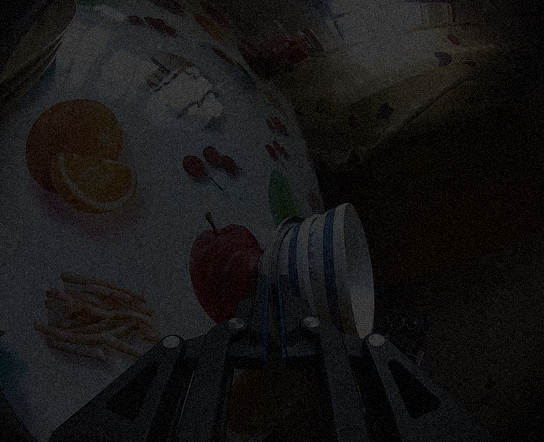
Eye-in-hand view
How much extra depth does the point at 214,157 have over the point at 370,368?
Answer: ~11.1 centimetres.
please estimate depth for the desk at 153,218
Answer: ~10.9 centimetres.
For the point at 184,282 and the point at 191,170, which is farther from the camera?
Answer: The point at 191,170.
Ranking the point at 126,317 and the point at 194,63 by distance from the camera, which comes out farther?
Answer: The point at 194,63.
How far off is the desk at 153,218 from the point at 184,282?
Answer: ~4.3 centimetres.
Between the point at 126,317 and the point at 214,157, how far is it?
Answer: ~14.0 centimetres.
